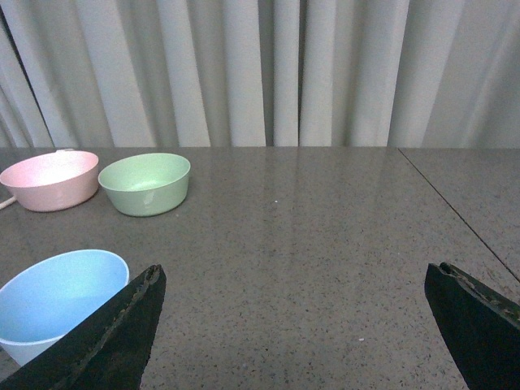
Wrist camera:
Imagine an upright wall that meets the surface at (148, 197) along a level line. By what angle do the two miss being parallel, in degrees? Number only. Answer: 14
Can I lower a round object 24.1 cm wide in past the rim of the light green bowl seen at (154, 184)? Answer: No
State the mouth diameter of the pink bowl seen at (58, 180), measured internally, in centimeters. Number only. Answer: 11.2
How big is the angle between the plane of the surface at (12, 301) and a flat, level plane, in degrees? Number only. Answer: 80
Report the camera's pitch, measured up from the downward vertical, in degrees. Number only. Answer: 61
